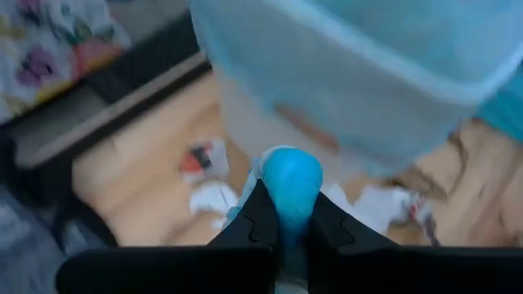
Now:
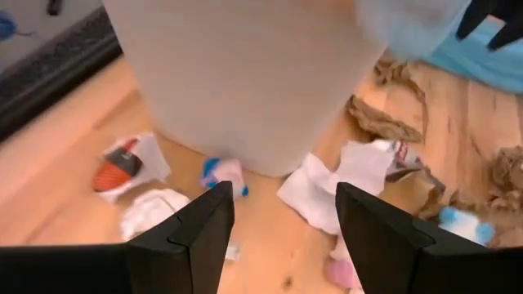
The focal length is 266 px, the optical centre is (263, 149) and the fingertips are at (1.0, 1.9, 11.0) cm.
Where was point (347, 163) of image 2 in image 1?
[363, 202]
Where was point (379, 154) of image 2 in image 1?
[394, 201]
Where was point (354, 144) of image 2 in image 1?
[375, 187]
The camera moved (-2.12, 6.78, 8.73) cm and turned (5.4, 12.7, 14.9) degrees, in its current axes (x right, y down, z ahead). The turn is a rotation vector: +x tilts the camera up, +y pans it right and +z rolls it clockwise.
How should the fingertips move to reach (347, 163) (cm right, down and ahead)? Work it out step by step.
Same point in image 1: (363, 202)
Lens distortion: small
Corrected for the turn = (363, 202) rotated by (-5.4, -12.7, -14.9) degrees = (314, 205)
Disparity in y = 205 - 163 = 42 px
Pixels from centre = 205 - 149 = 56 px
Depth = (focal length * move down - pixels from centre * move ahead) / disparity = (266 * 6.78 - 56 * 8.73) / 42 = (1803.48 - 488.88) / 42 = 1314.6 / 42 = 31.3 cm
Right of the camera = (x - centre x) * depth / focal length = (347 - 263) * 31.3 / 266 = 9.9 cm
Down from the camera = (y - centre y) * depth / focal length = (163 - 149) * 31.3 / 266 = 1.6 cm
From the fingertips = (right, down, depth) - fingertips = (9.9, 1.6, 31.3) - (1.0, 1.9, 11.0) = (8.9, -0.3, 20.3) cm
Between the fingers? no
